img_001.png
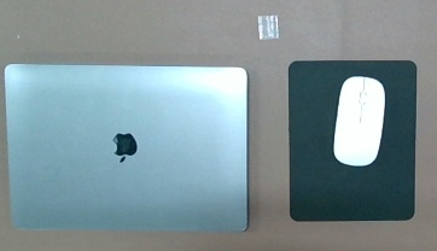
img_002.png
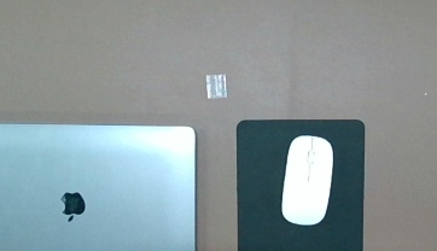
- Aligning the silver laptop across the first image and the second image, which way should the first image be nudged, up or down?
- down
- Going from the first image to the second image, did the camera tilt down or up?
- up
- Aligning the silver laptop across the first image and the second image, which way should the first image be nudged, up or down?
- down
